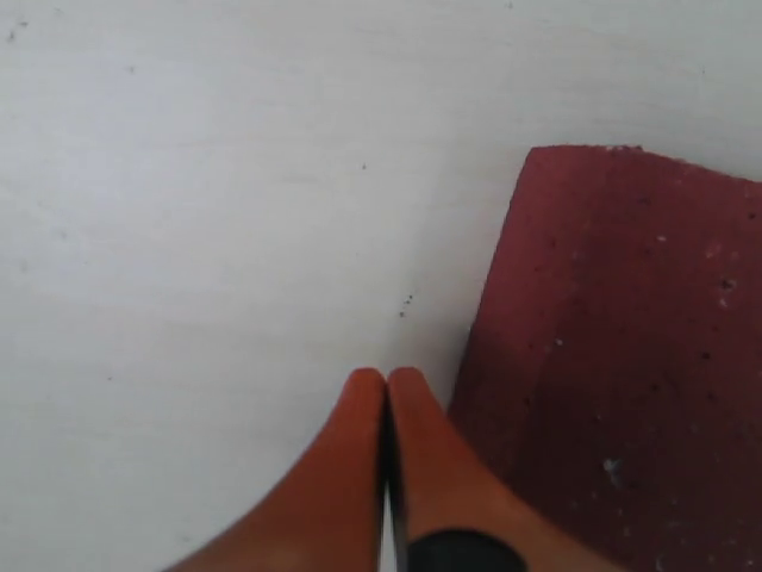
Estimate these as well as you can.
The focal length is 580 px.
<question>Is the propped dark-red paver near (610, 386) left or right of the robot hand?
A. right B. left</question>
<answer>A.</answer>
